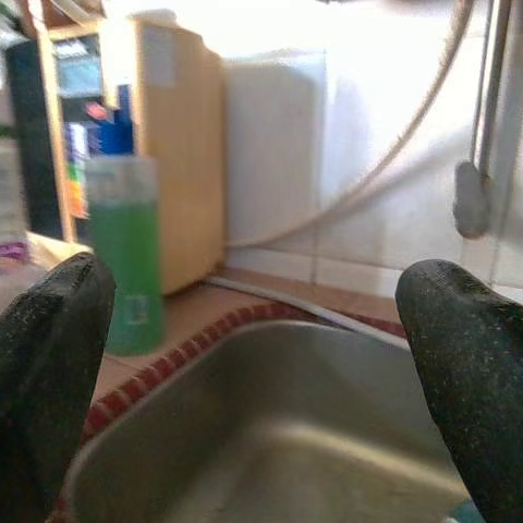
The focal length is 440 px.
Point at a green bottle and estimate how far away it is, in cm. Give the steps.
Location: (121, 182)
Edge pixels: (118, 156), (138, 353)
Apparent size = sqrt((138 - 118)**2 + (353 - 156)**2) = 198 px
Physical size ~ 16.6 cm
Distance = focal length * physical size / apparent size = 440 * 16.6 / 198 = 36.9 cm
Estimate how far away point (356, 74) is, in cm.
45.7
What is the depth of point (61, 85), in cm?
44.2
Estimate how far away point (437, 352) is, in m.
0.084
